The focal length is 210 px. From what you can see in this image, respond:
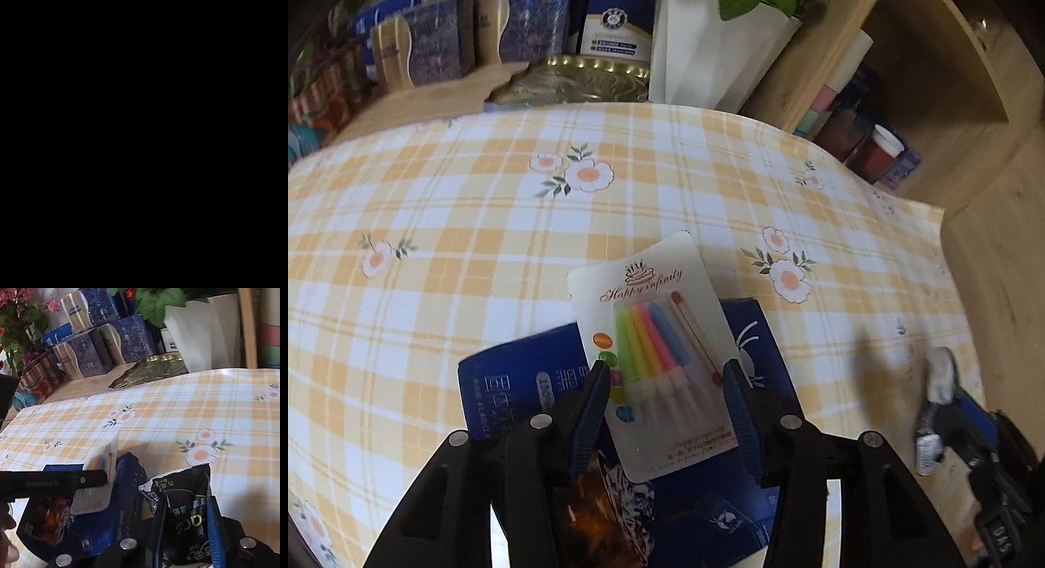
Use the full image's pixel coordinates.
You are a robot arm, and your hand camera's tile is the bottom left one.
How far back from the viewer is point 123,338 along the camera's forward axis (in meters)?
0.664

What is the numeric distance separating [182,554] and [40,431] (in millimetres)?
482

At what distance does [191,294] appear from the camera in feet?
1.010

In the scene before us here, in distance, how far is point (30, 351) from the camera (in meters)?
0.938

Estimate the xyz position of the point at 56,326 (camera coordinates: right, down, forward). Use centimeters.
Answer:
(-45.3, -52.0, 94.3)

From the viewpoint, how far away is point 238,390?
34.0 centimetres

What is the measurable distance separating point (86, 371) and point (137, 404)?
0.434 meters

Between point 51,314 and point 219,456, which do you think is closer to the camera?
point 219,456

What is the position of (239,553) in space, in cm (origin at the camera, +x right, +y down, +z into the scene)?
(3.6, 4.8, 6.4)

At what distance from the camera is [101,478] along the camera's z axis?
0.731 feet

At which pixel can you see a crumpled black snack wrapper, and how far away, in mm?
[186,503], 111 mm

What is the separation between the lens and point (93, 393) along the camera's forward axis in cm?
62.6

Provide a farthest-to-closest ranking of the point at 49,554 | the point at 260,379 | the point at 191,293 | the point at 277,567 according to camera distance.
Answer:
the point at 260,379, the point at 191,293, the point at 49,554, the point at 277,567

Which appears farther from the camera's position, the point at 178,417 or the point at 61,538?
the point at 178,417

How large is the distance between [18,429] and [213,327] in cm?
58.4

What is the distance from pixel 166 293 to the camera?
0.931 feet

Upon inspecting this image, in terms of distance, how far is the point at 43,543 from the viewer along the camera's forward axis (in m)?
0.204

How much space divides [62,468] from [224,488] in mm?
216
